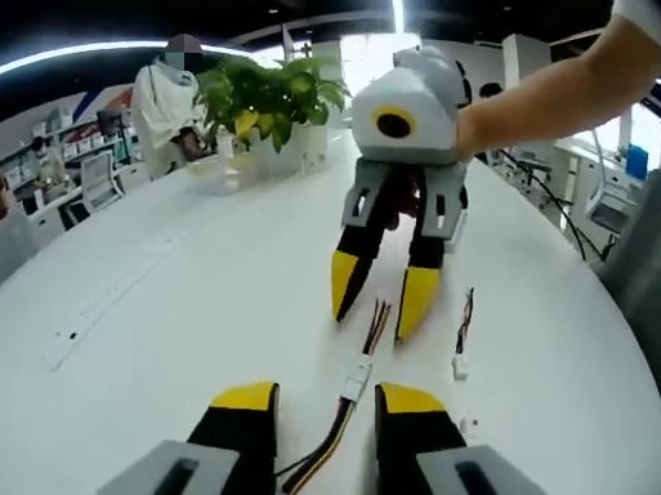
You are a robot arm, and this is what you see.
How far do you reckon the spot at pixel column 192, row 263 is from the spot at pixel column 486, row 58? Use inches. Format: JSON Answer: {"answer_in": 234.2}
Which is the far one, the spot at pixel column 486, row 58 or the spot at pixel column 295, row 475? Format: JSON Answer: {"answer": "spot at pixel column 486, row 58"}
How far back from the lens is the spot at pixel column 308, row 396? Use inches. Format: JSON Answer: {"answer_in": 5.9}
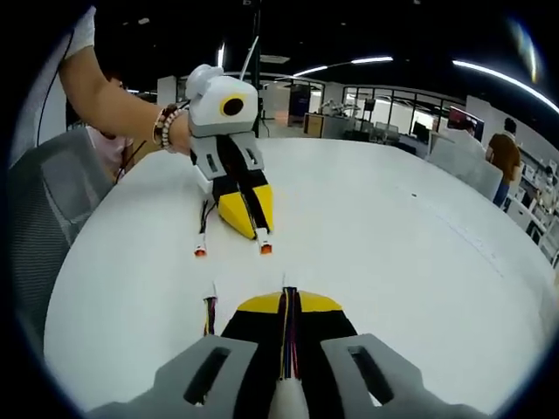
How far do you reckon the spot at pixel column 284, row 62 is from the spot at pixel column 155, row 287? Use inches. Format: JSON Answer: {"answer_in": 245.8}
Which is the far one, the spot at pixel column 353, row 165 or the spot at pixel column 155, row 216? Format: JSON Answer: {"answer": "spot at pixel column 353, row 165"}
How far back from the lens is the spot at pixel column 155, row 287? Use inches. Format: JSON Answer: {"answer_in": 4.4}
